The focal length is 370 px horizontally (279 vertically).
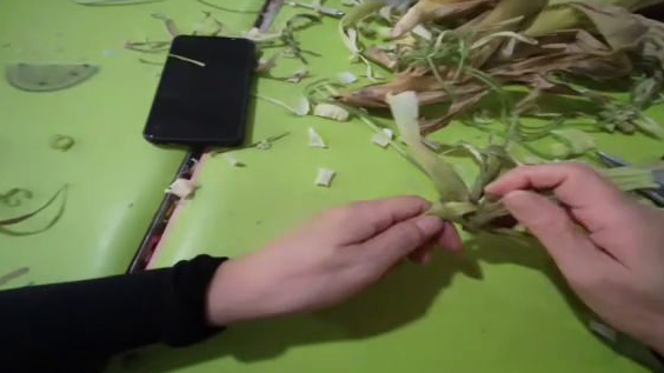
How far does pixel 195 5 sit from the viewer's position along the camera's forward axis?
40.4 cm

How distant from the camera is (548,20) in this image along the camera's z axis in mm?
331

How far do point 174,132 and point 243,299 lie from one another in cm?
20.5

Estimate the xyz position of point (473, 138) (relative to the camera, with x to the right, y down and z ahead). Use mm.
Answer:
(122, -55, 322)

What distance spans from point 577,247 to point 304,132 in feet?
0.71

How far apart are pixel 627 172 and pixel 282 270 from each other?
0.20m

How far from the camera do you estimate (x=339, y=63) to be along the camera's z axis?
363 millimetres

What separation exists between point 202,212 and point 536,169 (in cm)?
21.8

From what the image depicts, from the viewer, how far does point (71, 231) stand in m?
0.26

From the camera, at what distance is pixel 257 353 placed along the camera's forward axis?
0.22 m

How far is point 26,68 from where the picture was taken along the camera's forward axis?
1.123 ft

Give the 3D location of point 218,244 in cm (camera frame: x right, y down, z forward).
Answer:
(-7.9, 5.3, 26.0)

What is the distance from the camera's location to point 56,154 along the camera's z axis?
29.4 cm

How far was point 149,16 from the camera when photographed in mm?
393

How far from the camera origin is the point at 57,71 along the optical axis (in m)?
0.34

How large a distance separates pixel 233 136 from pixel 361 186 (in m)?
0.12

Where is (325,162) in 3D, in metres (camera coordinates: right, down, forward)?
(-0.006, -0.026, 0.299)
